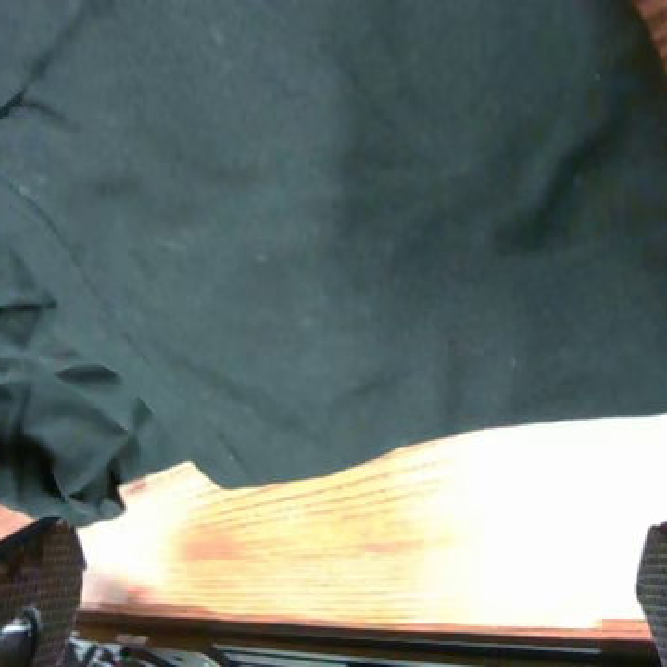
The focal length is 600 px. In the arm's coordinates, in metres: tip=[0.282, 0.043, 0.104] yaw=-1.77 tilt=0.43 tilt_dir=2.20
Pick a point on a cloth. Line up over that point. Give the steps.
Cloth: pixel (264, 239)
Going straight down, the gripper lands at: (472, 215)
Offset right in the image ≈ -0.064 m
Offset up in the image ≈ -0.018 m
Image right, in the arm's axes = (cos(yaw), sin(yaw)) = (cos(-1.77), sin(-1.77)) = (-0.198, -0.980)
Image up, in the arm's axes = (-sin(yaw), cos(yaw)) = (0.980, -0.198)
Move = offset right × image right + offset up × image up = -0.064 × (-0.198, -0.980) + (-0.018) × (0.980, -0.198) = (-0.005, 0.066) m
Goal = tip + move = (0.282, 0.043) + (-0.005, 0.066) = (0.277, 0.109) m
Distance to move = √((-0.005)² + 0.066²) = 0.066 m
Already lined up (within 0.02 m)? 0.066 ≥ 0.02, so no
